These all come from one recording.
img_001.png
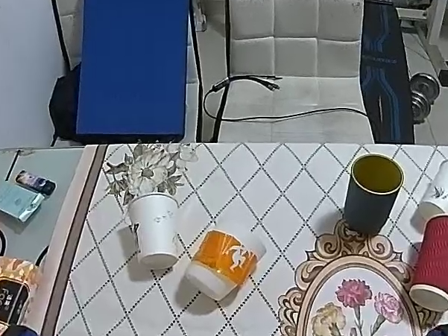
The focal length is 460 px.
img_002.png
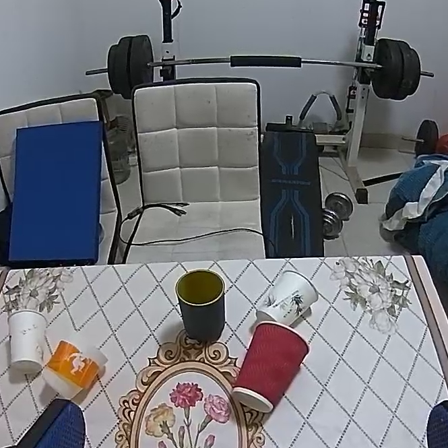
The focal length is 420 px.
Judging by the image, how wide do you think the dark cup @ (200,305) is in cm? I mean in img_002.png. 6.3 cm
